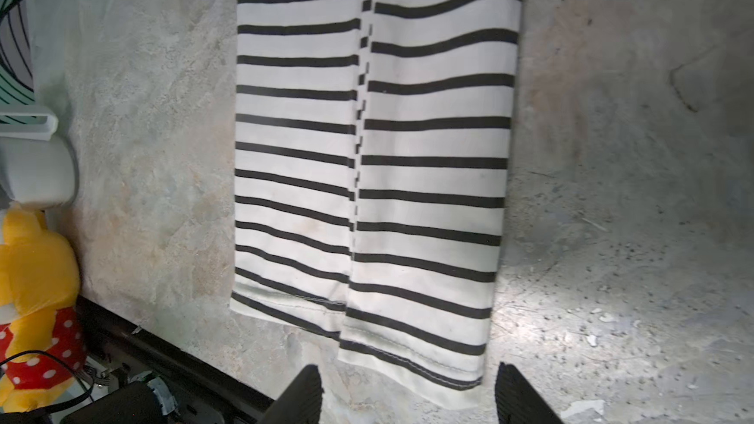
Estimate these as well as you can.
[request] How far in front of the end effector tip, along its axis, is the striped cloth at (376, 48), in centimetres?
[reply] 13.3 centimetres
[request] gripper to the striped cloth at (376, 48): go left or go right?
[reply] left
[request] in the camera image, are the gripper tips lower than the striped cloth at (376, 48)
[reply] yes
